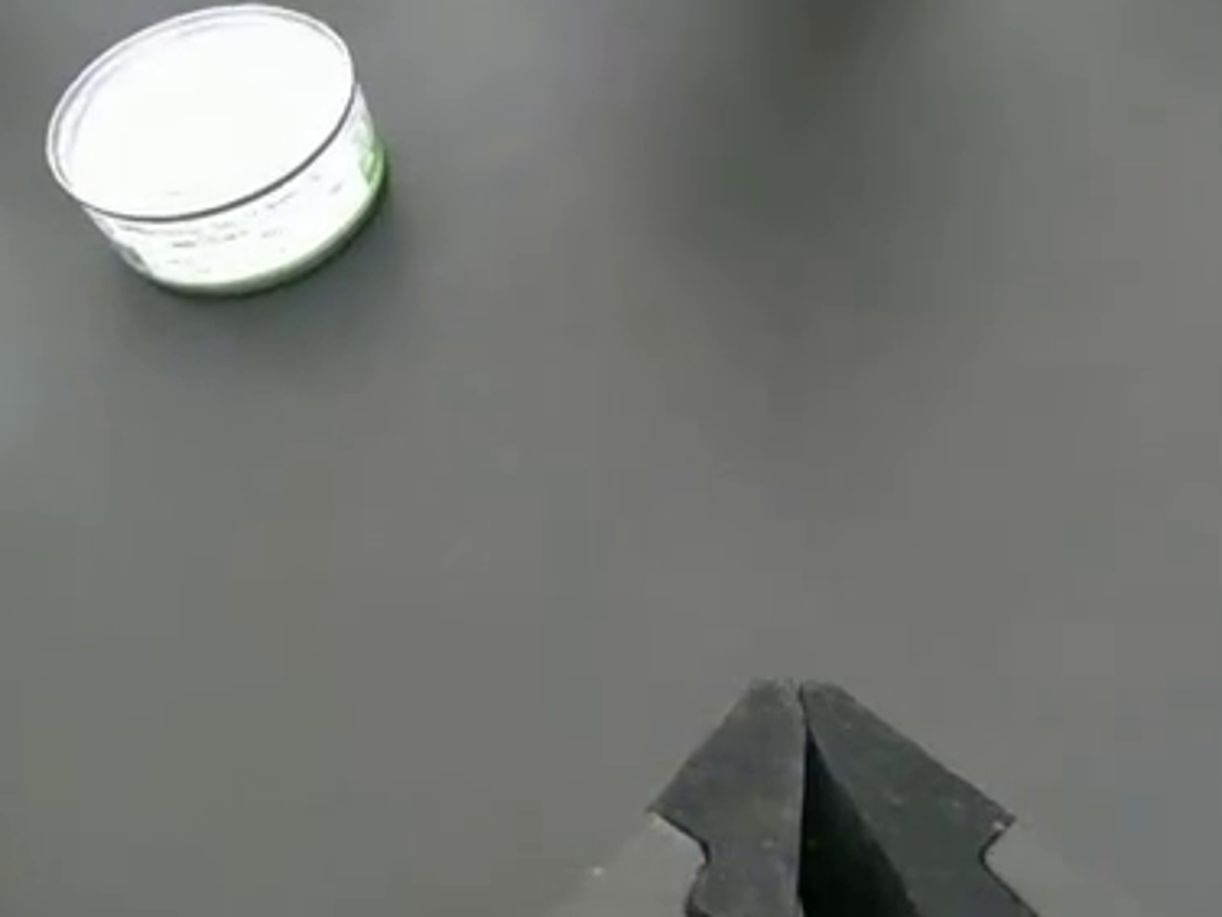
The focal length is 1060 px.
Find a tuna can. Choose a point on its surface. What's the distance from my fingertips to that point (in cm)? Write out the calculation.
Where the fingertips would meet: at (800, 718), depth ~ 10.9 cm
Tuna can: at (219, 160), depth ~ 28.1 cm
Forward = object depth - fingertip depth = 28.1 - 10.9 = 17.2 cm
Right of the fingertips ~ -13.9 cm
Down from the fingertips ~ -12.0 cm
Total distance = sqrt(forward**2 + right**2 + down**2) = sqrt(17.2**2 + (-13.9)**2 + (-12.0)**2) = 25.2 cm
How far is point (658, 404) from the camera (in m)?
0.271
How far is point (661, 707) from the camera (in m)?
0.233
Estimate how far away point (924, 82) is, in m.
0.320
